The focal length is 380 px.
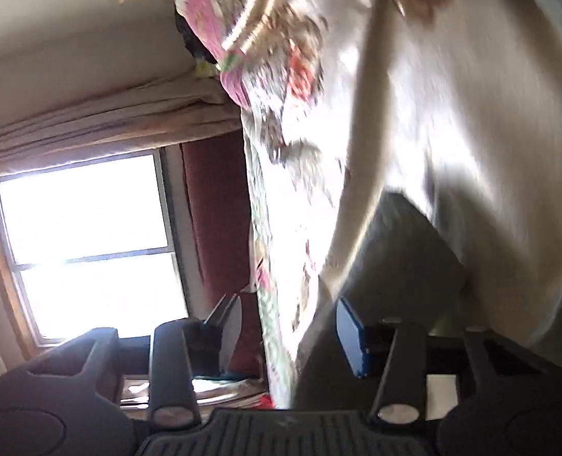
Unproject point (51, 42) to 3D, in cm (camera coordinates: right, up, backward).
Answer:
(-137.0, 108.1, -179.1)

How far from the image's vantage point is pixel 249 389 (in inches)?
93.02

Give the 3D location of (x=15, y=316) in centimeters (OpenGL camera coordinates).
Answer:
(-190.3, -66.1, -223.7)

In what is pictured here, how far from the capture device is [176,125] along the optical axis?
1973 millimetres

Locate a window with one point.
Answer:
(84, 248)

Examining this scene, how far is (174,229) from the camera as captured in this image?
230.5 cm

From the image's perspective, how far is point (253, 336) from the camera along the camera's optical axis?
2.30 m

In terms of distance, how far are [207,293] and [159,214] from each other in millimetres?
588

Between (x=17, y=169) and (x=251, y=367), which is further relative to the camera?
(x=251, y=367)

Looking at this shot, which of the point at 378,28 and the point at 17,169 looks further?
the point at 17,169

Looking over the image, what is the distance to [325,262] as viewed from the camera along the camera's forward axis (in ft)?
1.43

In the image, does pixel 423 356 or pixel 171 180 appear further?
pixel 171 180

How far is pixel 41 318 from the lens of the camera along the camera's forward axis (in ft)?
7.96

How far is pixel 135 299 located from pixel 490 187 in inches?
103.96

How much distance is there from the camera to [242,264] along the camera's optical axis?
7.263ft

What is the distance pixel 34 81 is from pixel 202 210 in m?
1.32

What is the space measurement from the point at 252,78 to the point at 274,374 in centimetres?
95.1

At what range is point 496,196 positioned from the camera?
12.8 centimetres
